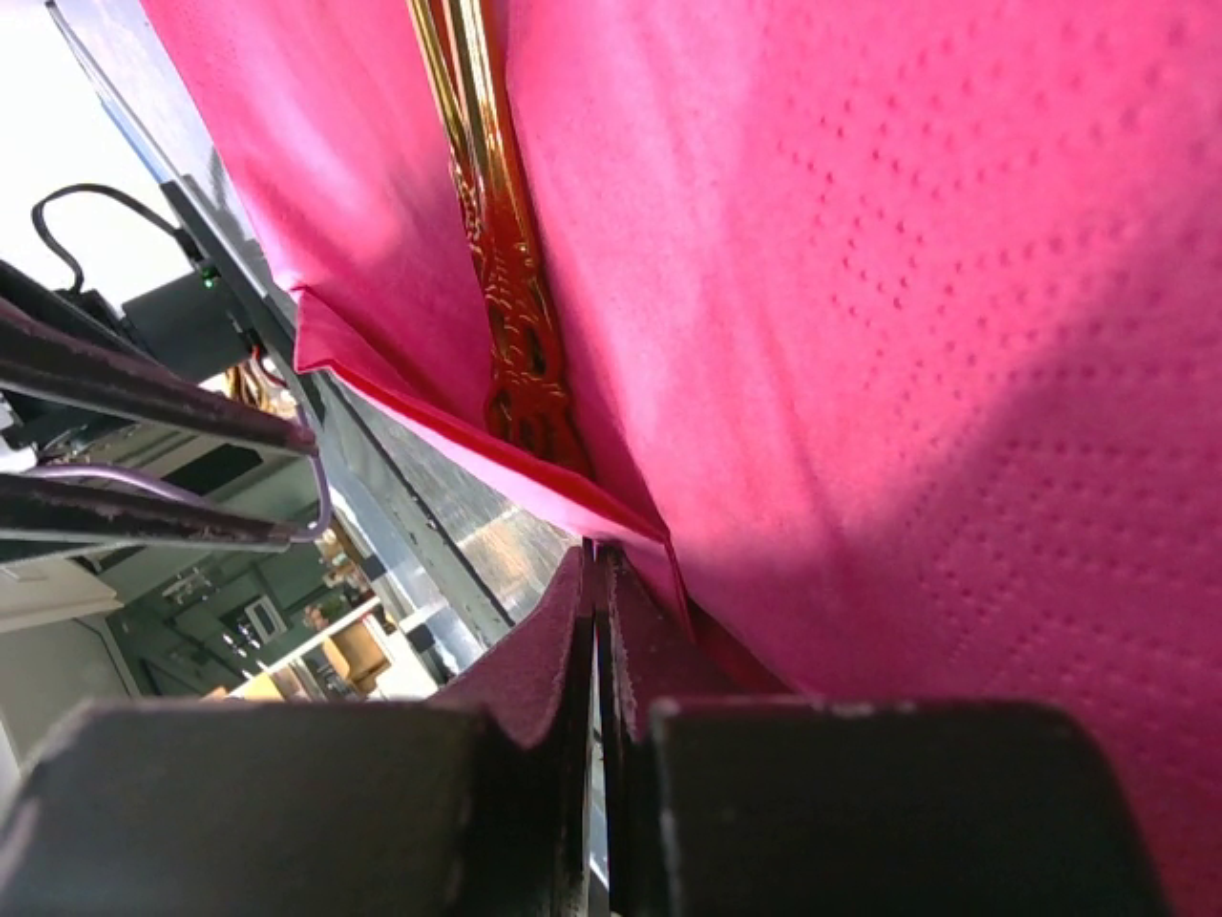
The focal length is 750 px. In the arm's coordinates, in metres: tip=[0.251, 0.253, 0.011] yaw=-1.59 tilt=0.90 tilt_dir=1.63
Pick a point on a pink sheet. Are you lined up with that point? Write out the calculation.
Pink sheet: pixel (884, 256)
Spot straight below the gripper: (601, 562)
Gap right in the image ≈ 0.035 m
Gap up in the image ≈ 0.096 m
Image right, in the arm's axes = (cos(yaw), sin(yaw)) = (cos(-1.59), sin(-1.59)) = (-0.019, -1.000)
Image up, in the arm's axes = (-sin(yaw), cos(yaw)) = (1.000, -0.019)
Move = gap right · image right + gap up · image up = 0.035 · (-0.019, -1.000) + 0.096 · (1.000, -0.019) = (0.095, -0.037) m
Goal = tip + move = (0.251, 0.253) + (0.095, -0.037) = (0.346, 0.216) m
Distance to move = √(0.095² + (-0.037)²) = 0.102 m
Lined up (within 0.02 m)? 0.102 ≥ 0.02, so no
